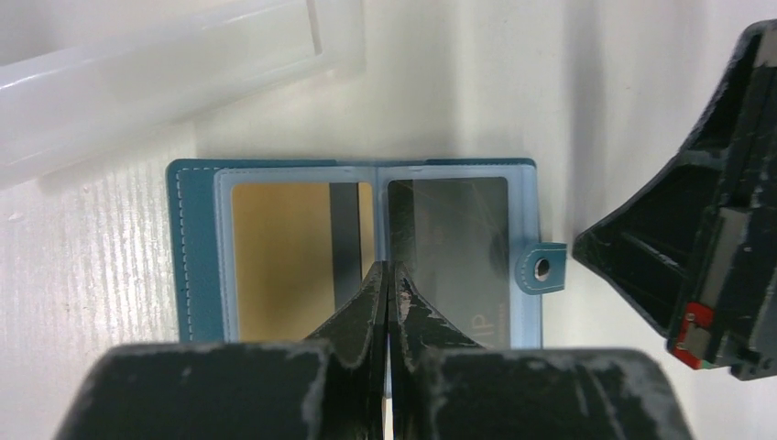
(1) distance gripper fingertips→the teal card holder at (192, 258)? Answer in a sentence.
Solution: The distance from the fingertips to the teal card holder at (192, 258) is 71 mm.
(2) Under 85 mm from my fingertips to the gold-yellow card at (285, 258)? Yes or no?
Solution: yes
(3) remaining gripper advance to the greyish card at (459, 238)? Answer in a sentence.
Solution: Depth-wise, along the approach, the greyish card at (459, 238) lies in front of the fingers by 25 mm.
